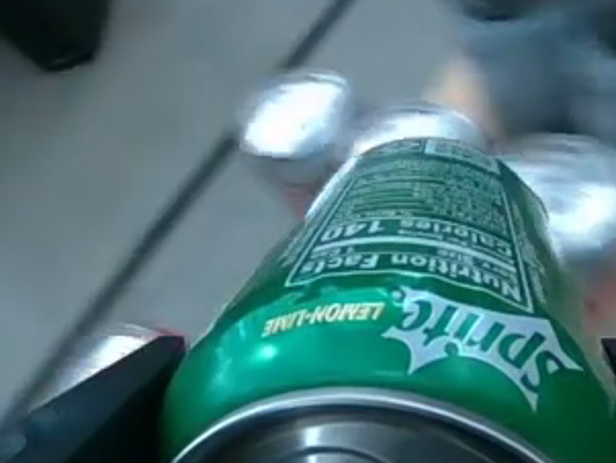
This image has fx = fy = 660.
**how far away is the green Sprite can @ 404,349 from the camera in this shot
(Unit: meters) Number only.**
0.070

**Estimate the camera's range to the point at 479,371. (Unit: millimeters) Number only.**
68

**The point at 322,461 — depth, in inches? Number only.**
2.7

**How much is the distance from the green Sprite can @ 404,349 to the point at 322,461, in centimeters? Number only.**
1.5

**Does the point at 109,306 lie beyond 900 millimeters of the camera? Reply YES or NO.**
YES

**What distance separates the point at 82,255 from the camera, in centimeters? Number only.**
194.5

